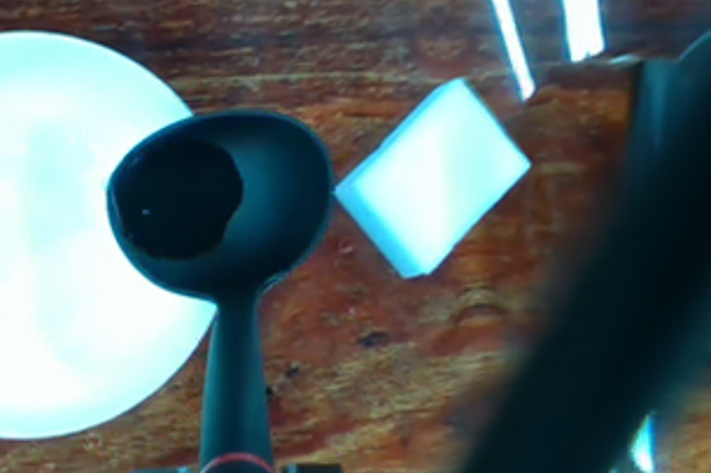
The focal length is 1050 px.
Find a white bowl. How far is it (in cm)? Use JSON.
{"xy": [5, 320], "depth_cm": 53.7}
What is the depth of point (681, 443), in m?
0.690
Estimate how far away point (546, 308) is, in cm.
66.2
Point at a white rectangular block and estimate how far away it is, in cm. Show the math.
Position in the image: (446, 166)
Opposite edges: (373, 240), (495, 121)
Apparent size = √((495 - 373)² + (240 - 121)²) = 170 px
True size ≈ 10.6 cm
Distance = focal length · true size / apparent size = 1050 · 10.6 / 170 = 65.5 cm
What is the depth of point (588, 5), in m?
0.705
